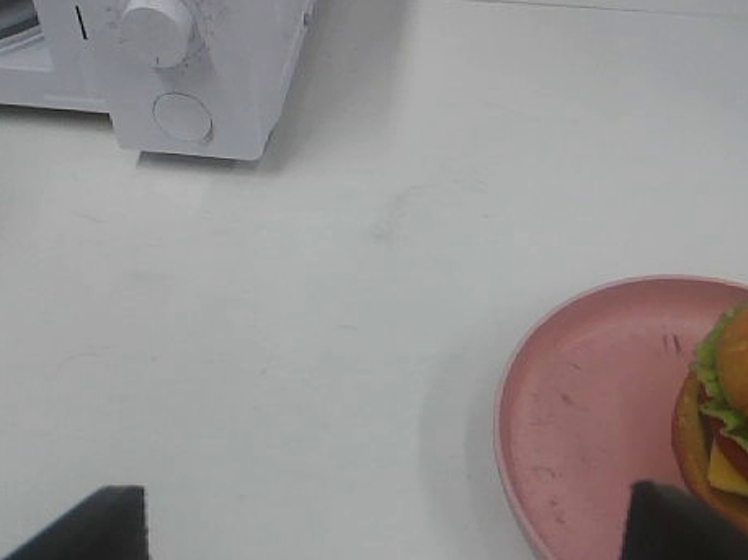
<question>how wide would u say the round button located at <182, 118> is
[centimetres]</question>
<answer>4 cm or so.</answer>
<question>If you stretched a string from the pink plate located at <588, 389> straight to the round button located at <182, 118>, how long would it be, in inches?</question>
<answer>12 in</answer>
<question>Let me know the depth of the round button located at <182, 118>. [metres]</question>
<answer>It's about 0.51 m away.</answer>
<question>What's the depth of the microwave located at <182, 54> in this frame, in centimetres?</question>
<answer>45 cm, roughly.</answer>
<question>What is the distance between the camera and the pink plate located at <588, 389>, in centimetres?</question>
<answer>It's roughly 42 cm from the lens.</answer>
